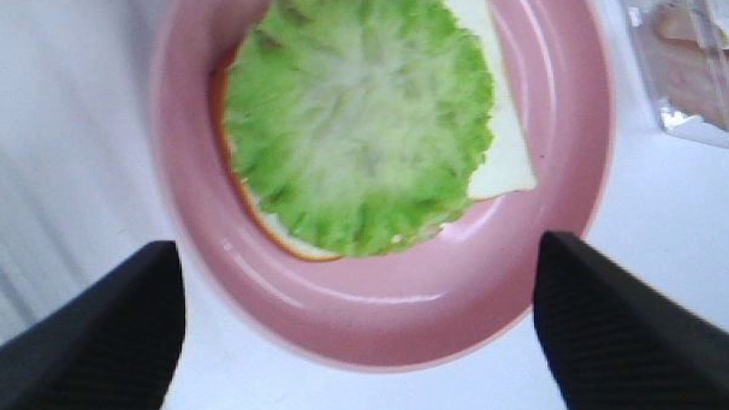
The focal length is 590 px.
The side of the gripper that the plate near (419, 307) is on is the right.
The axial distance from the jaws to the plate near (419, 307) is 0.125 metres.
